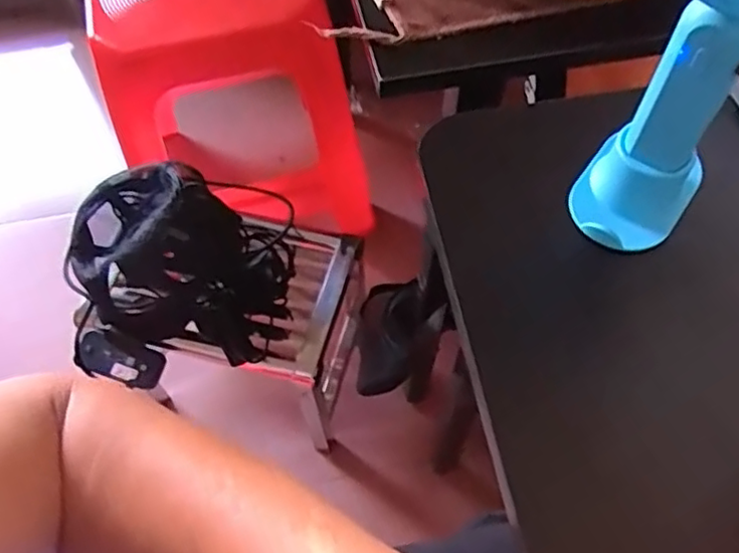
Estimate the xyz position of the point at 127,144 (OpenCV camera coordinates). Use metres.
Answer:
(-0.371, -0.202, 1.011)

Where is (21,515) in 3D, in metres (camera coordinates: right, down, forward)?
(-0.138, 0.095, 0.261)

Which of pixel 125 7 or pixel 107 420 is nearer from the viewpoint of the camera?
pixel 107 420

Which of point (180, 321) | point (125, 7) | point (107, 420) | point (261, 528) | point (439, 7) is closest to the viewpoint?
point (261, 528)

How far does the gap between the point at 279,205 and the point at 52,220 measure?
953mm

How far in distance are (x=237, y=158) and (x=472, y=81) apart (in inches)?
42.71

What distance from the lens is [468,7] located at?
42.6cm

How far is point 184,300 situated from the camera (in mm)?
793

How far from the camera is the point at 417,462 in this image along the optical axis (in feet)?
3.458

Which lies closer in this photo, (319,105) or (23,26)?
(319,105)

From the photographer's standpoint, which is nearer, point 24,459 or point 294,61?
point 24,459

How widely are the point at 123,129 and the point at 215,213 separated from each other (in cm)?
27.5

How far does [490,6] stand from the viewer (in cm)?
42.9

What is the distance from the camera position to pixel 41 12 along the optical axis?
5.129ft

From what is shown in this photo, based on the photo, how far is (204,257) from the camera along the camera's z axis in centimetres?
88.4

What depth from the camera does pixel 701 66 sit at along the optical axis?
0.899ft

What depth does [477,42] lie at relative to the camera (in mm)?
436

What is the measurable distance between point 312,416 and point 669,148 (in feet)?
2.751

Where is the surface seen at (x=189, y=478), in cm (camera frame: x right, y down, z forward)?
(-7.6, 8.5, 27.6)

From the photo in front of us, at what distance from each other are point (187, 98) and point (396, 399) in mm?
701

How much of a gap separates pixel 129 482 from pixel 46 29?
164.2 centimetres

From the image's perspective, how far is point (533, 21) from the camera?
43.5 cm

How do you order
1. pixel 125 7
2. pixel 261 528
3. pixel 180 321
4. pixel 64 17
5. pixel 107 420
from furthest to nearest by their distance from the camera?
1. pixel 64 17
2. pixel 125 7
3. pixel 180 321
4. pixel 107 420
5. pixel 261 528
